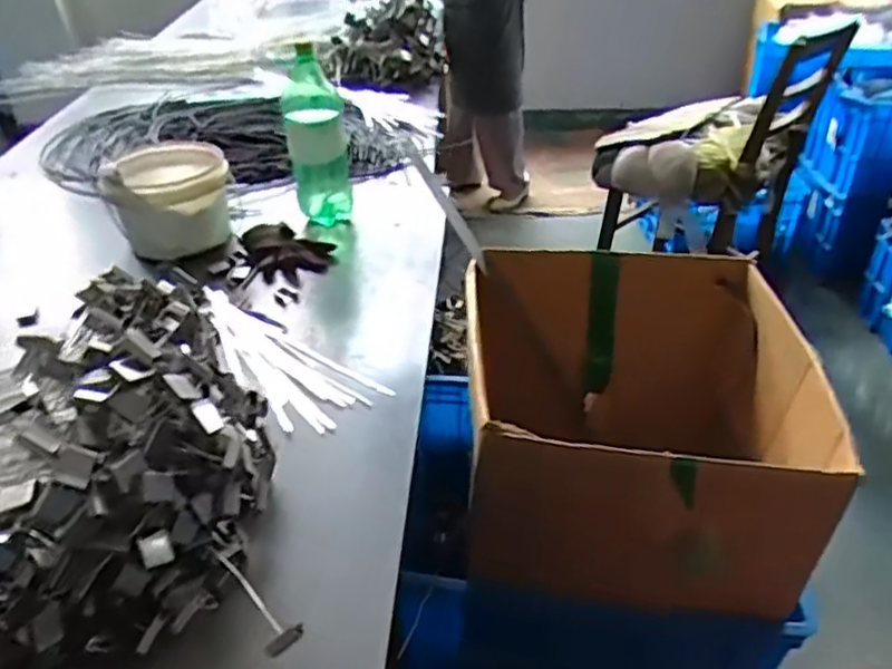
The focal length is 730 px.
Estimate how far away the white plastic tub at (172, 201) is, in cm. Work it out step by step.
Opposite edges: (97, 180), (228, 180)
True size ≈ 23.6 cm
Apparent size = 228 − 97 = 131 px
Distance from the camera = focal length × true size ÷ apparent size = 730 × 23.6 ÷ 131 = 131.5 cm
